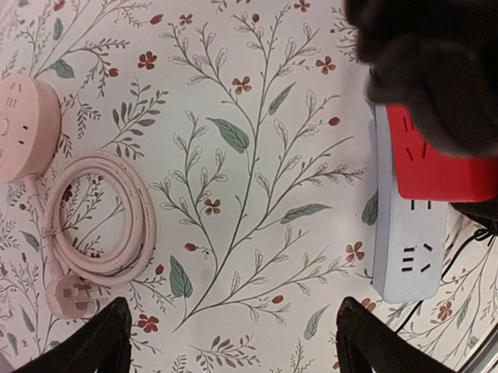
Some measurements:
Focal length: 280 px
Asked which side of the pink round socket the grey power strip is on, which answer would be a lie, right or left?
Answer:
left
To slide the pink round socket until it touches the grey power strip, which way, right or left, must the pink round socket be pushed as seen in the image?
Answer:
right
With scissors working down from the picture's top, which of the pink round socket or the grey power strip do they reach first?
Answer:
the pink round socket
